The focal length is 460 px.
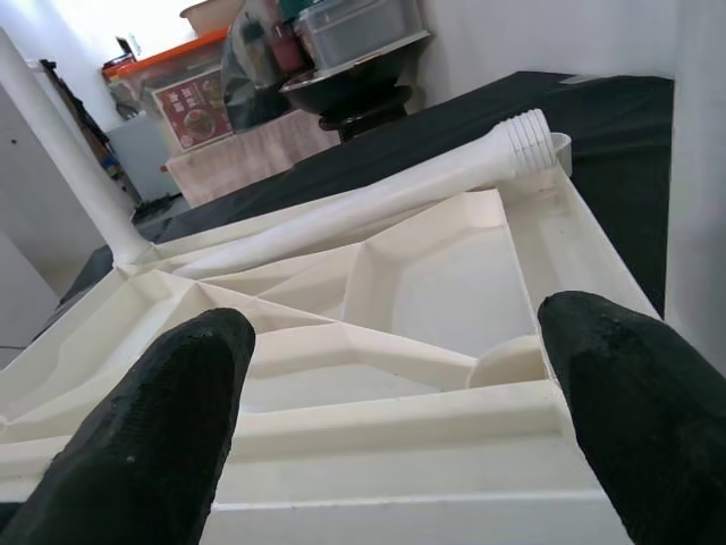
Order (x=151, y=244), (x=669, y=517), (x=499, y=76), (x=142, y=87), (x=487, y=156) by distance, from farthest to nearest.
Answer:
(x=142, y=87) → (x=499, y=76) → (x=151, y=244) → (x=487, y=156) → (x=669, y=517)

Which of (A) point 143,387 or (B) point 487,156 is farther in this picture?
(B) point 487,156

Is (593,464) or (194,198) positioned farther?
(194,198)

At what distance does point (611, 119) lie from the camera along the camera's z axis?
496 millimetres

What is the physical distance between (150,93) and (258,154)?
1.052 feet

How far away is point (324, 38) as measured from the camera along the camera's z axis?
100.2 centimetres

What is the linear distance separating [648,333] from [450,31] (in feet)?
3.371

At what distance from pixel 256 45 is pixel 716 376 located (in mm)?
1410

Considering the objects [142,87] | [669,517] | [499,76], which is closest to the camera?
[669,517]

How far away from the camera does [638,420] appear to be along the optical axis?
67 mm

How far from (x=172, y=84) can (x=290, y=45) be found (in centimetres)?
34.2

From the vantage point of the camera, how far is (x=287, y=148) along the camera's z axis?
4.426 feet

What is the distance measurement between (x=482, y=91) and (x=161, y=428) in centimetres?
84.8

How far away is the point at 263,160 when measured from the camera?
134.8cm

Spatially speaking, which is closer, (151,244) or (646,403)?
(646,403)

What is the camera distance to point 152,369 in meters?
0.072

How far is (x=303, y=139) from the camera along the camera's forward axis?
134.9cm

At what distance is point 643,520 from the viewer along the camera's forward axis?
6.8 cm

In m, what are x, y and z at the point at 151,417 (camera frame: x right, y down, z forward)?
(-0.030, 0.020, 0.065)

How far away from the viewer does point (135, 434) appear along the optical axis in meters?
0.062

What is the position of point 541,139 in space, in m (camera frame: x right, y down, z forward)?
(0.121, -0.091, 0.308)

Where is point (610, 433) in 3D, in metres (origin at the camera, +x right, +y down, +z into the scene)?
(0.040, 0.026, 0.073)

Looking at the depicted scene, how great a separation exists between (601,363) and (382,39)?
42.78 inches
